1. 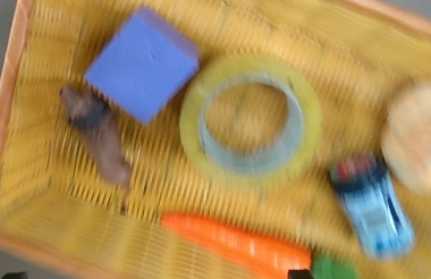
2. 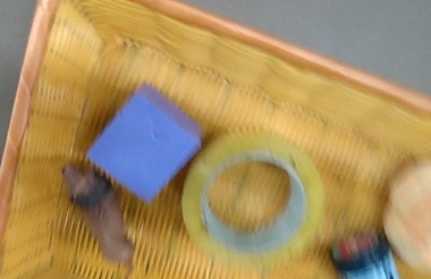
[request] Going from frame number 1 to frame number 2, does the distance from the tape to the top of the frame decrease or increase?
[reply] Increase.
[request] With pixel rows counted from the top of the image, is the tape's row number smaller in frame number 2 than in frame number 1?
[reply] No.
